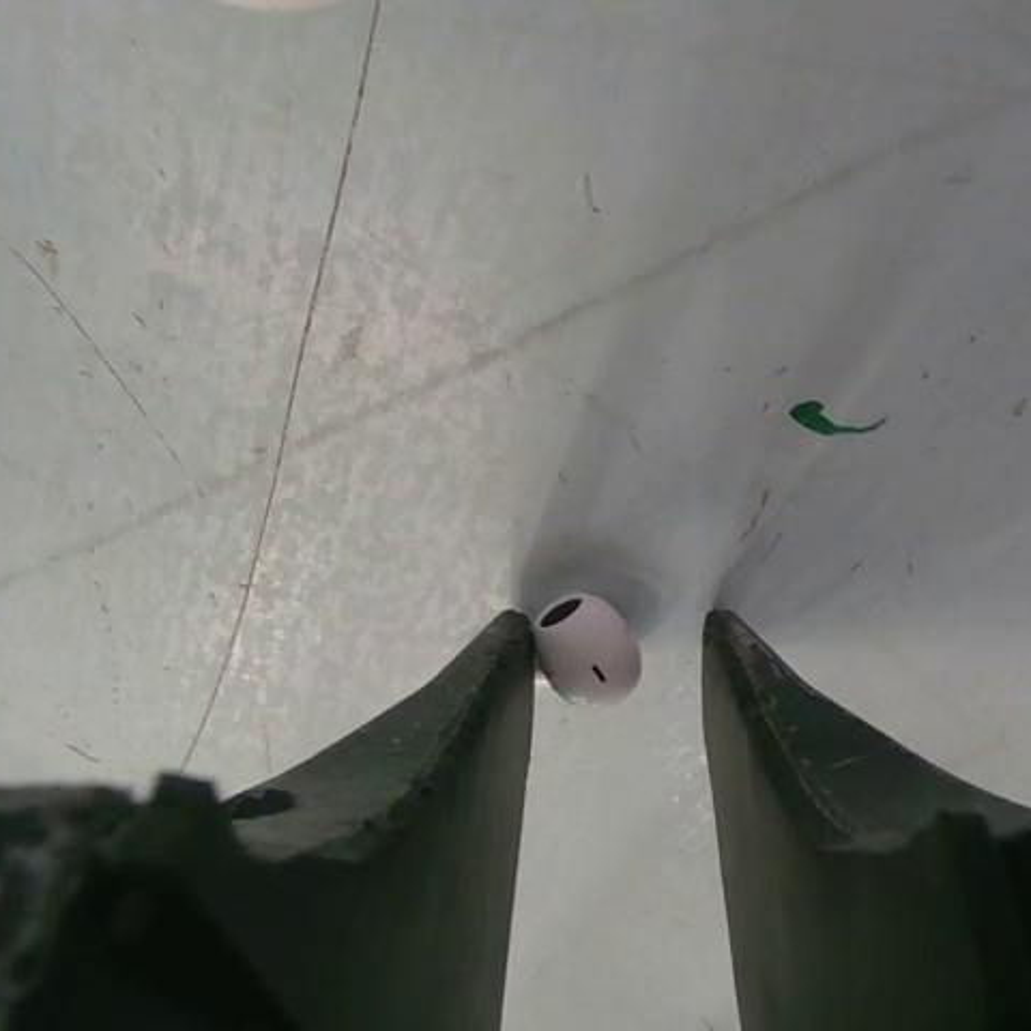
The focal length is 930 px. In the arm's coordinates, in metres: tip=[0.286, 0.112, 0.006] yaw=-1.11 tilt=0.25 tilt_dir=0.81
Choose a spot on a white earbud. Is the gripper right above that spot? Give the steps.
White earbud: pixel (589, 647)
Spot straight below the gripper: (613, 627)
Error right in the image ~ -0.003 m
Error up in the image ~ 0.000 m
Image right, in the arm's axes = (cos(yaw), sin(yaw)) = (cos(-1.11), sin(-1.11)) = (0.445, -0.896)
Image up, in the arm's axes = (-sin(yaw), cos(yaw)) = (0.896, 0.445)
Move = error right * image right + error up * image up = -0.003 * (0.445, -0.896) + 0.000 * (0.896, 0.445) = (-0.001, 0.003) m
Goal = tip + move = (0.286, 0.112) + (-0.001, 0.003) = (0.285, 0.115) m
Distance to move = sqrt((-0.001)**2 + 0.003**2) = 0.003 m
Lined up (within 0.02 m)? 0.003 < 0.02, so yes
